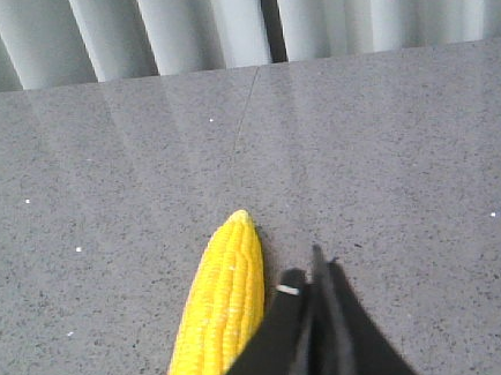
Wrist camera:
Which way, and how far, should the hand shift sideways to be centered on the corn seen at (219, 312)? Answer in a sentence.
Lining my fingers up with the corn seen at (219, 312) takes a sideways move of 5.3 centimetres to the left.
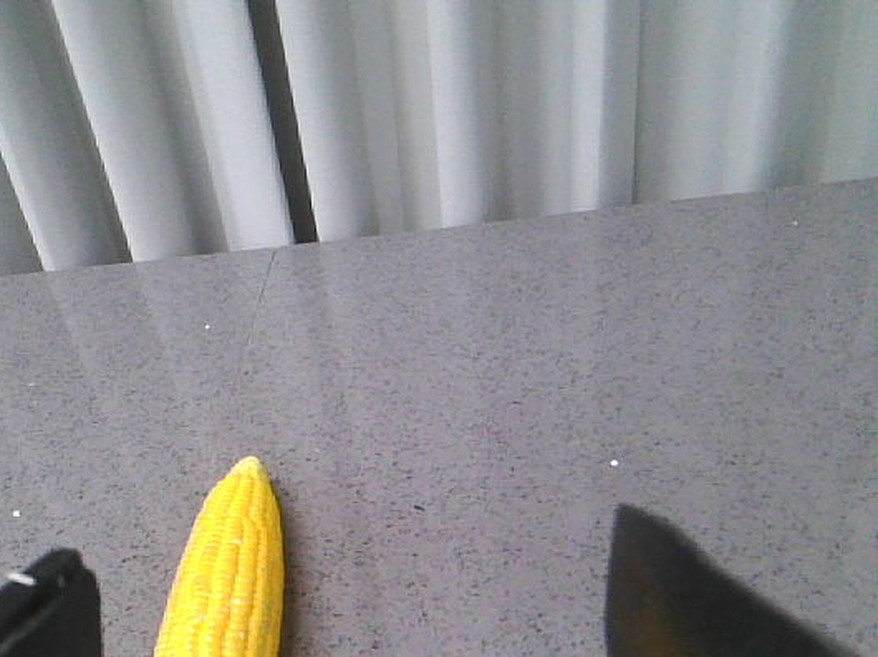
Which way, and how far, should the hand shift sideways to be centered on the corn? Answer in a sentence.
Lining my fingers up with the corn takes a sideways move of 5.0 centimetres to the left.
